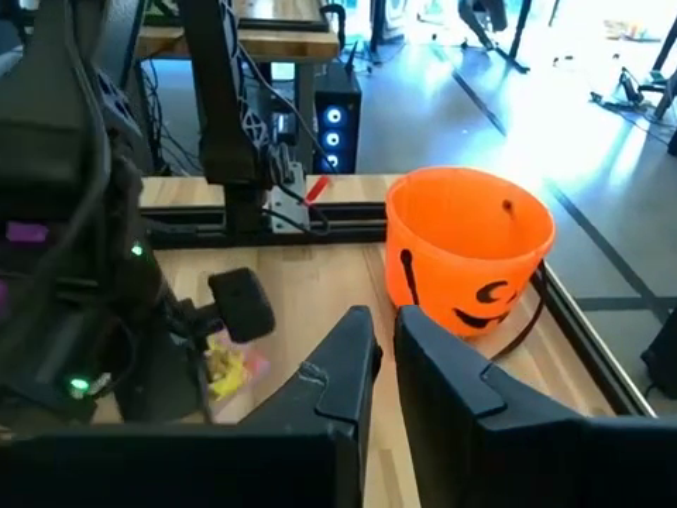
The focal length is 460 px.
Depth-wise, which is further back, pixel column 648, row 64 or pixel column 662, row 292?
Pixel column 648, row 64 is further.
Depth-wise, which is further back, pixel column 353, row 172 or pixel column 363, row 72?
Pixel column 363, row 72 is further.
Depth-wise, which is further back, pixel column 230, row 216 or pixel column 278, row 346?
Pixel column 230, row 216 is further.
